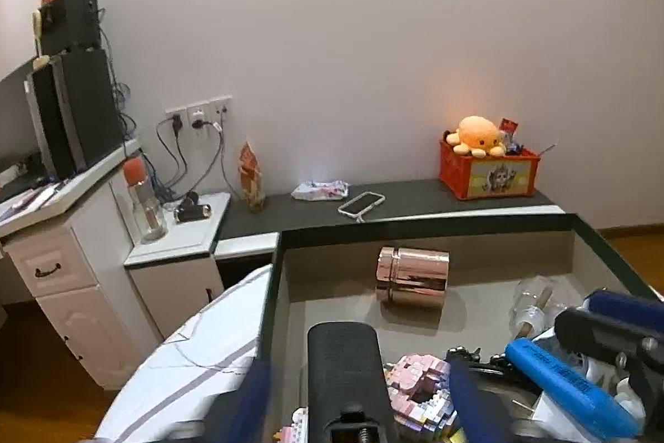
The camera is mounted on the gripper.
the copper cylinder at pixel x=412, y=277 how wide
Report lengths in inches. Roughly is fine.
2 inches

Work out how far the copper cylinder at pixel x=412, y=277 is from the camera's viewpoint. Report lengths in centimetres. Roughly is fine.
24 centimetres

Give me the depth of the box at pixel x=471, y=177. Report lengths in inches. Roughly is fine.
41 inches

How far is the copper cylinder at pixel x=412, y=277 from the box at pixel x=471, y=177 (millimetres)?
930 millimetres

